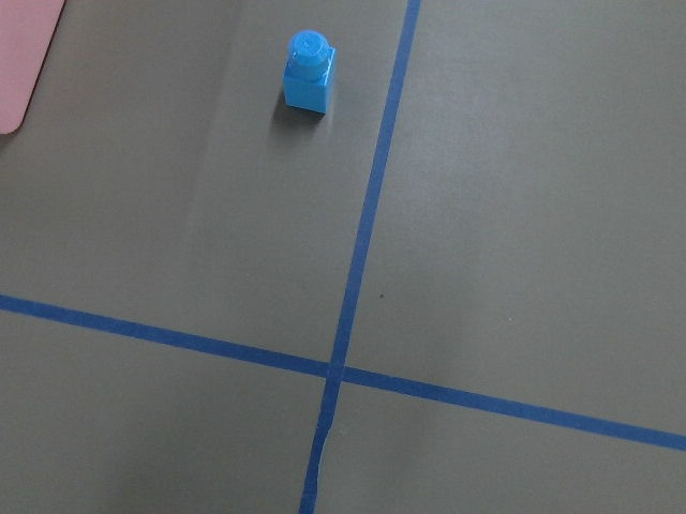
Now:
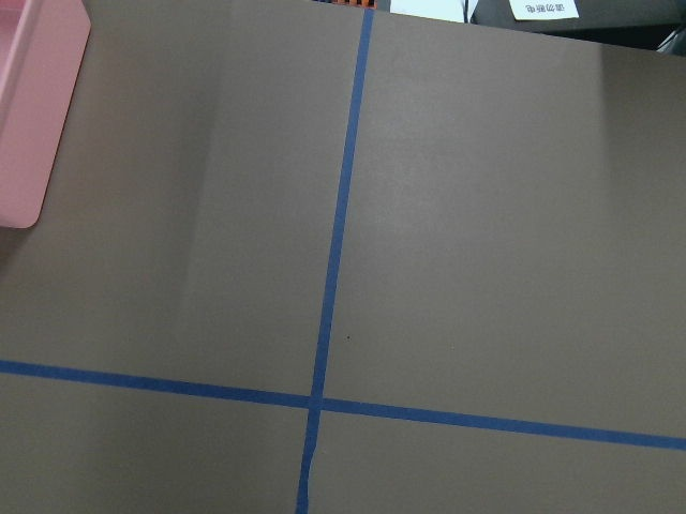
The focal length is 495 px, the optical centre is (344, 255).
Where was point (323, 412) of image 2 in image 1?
[343, 384]
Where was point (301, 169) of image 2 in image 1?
[339, 88]
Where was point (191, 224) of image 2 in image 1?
[201, 144]
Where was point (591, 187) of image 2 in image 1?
out of view
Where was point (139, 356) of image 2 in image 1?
[128, 296]
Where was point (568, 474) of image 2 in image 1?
[642, 488]
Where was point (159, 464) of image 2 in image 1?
[141, 426]
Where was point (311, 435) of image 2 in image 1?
[327, 409]
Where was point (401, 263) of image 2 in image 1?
[453, 212]
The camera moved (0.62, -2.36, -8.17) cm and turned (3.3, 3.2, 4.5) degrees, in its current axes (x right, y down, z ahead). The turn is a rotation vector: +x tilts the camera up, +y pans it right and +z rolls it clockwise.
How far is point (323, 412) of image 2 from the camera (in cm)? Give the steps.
Match in image 1: (343, 384)
Lens distortion: small
With the camera's turn undone = (343, 384) rotated by (-3.3, -3.2, -4.5) degrees = (327, 416)
Shift in x = 327 - 323 = 4 px, too small to triangulate
Depth by eye: about 41.0 cm
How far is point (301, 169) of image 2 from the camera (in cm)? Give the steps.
Match in image 1: (339, 88)
Lens distortion: small
With the camera's turn undone = (339, 88) rotated by (-3.3, -3.2, -4.5) degrees = (300, 121)
Shift in y = 121 - 169 = -48 px
Pixels from centre = 121 - 255 = -134 px
Depth = (focal length * move down - pixels from centre * move ahead) / shift = (495 * (-2.36) - (-134) * (-8.17)) / (-48) = (-1168.2 - 1094.78) / (-48) = -2262.98 / (-48) = 47.1 cm
